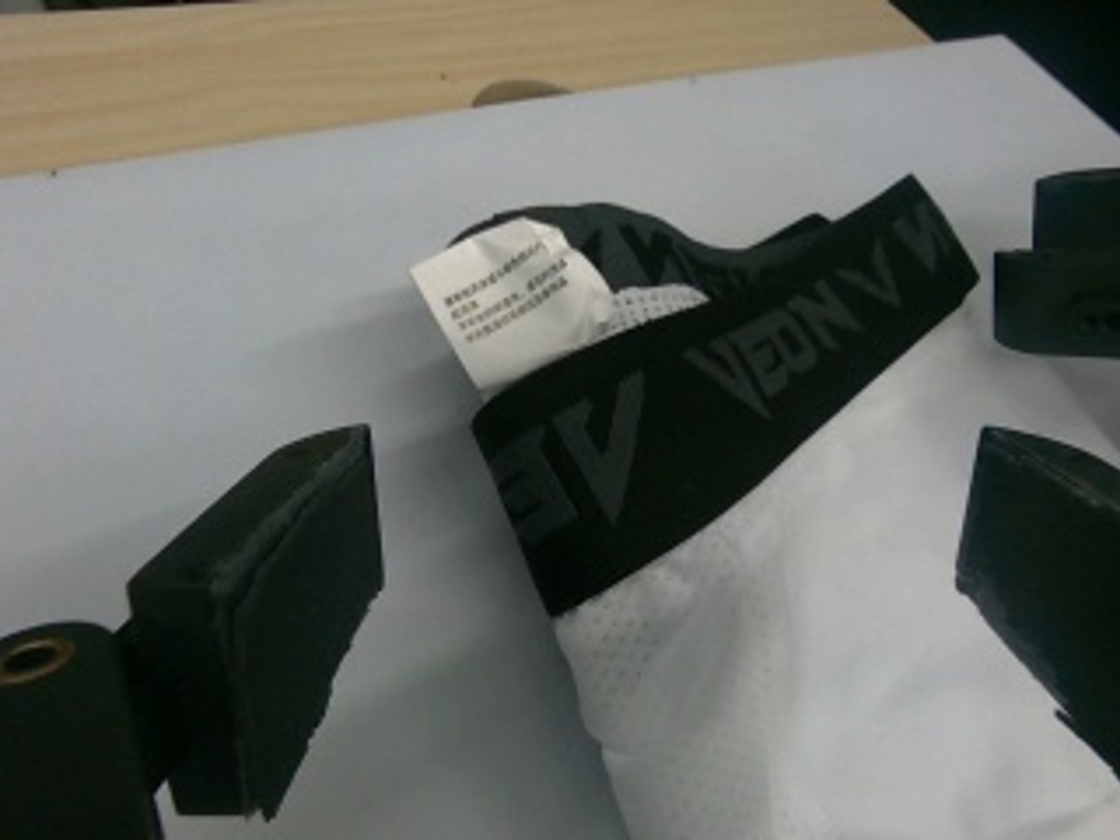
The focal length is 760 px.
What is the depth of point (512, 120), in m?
0.236
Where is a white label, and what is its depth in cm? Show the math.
Pixel: (516, 288)
Endpoints: (447, 331), (585, 262)
Span in the image = sqrt((585 - 447)**2 + (331 - 262)**2) = 154 px
Physical span ~ 2.8 cm
Distance = focal length * physical span / span in the image = 760 * 2.8 / 154 = 13.8 cm
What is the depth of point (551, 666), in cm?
14.4
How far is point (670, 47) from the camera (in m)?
0.327
